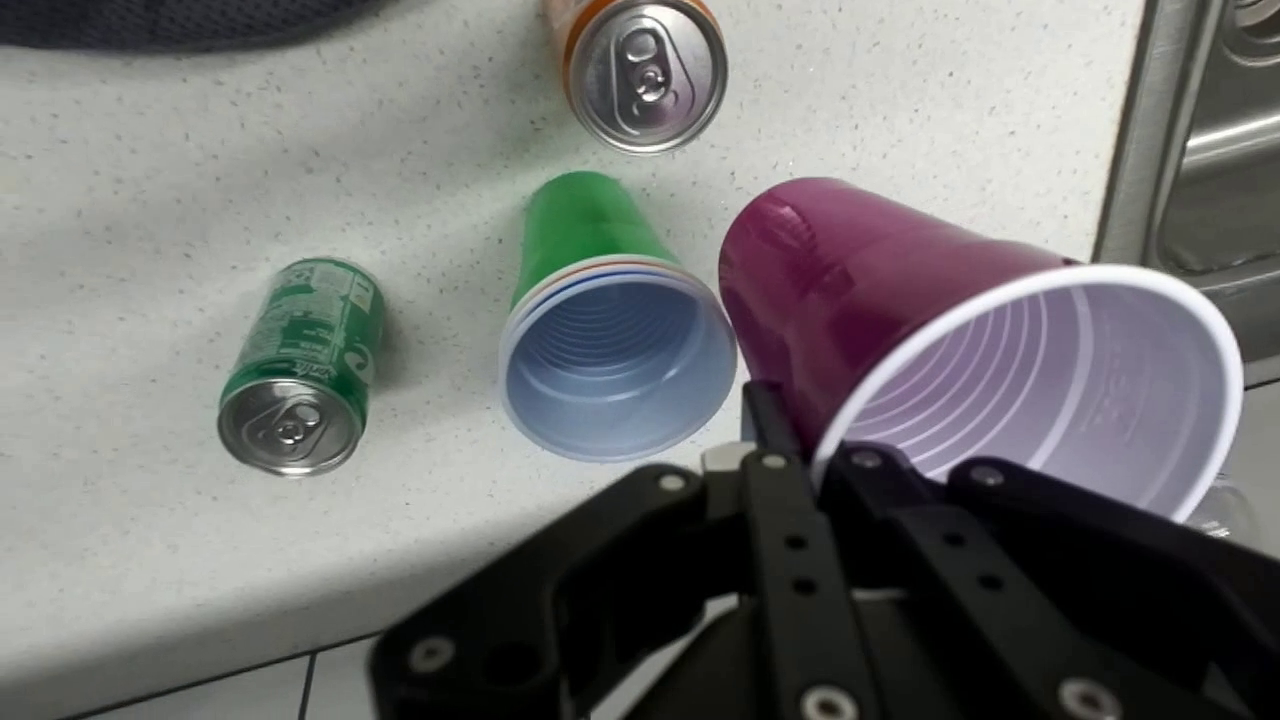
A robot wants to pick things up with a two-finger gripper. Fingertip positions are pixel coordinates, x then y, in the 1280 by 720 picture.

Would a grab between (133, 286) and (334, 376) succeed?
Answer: No

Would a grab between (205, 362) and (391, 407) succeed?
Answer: Yes

